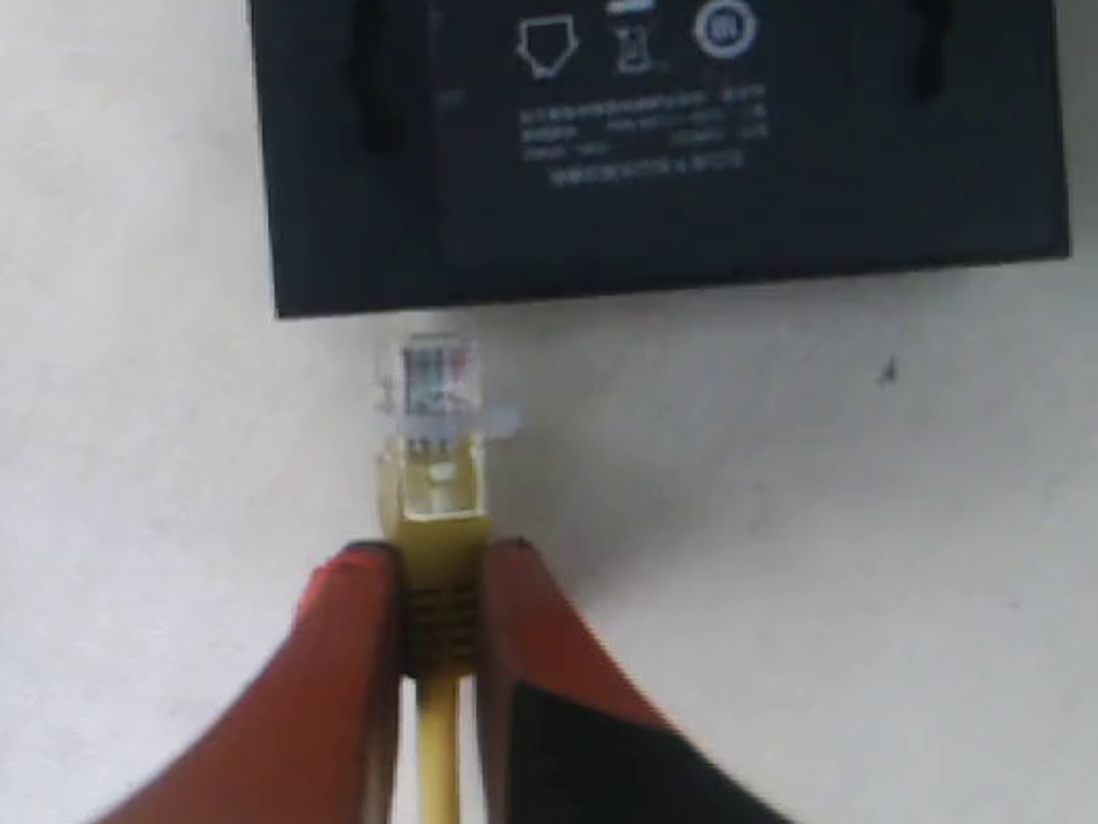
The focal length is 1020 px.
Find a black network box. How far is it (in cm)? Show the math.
Pixel: (531, 92)
Endpoints: (260, 104), (1055, 51)
Apparent span = sqrt((1055 - 260)^2 + (104 - 51)^2) = 797 px
Actual span: about 7.5 cm
Depth = focal length * actual span / apparent span = 1020 * 7.5 / 797 = 9.6 cm
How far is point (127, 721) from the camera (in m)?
0.138
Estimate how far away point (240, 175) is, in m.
0.133
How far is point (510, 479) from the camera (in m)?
0.130
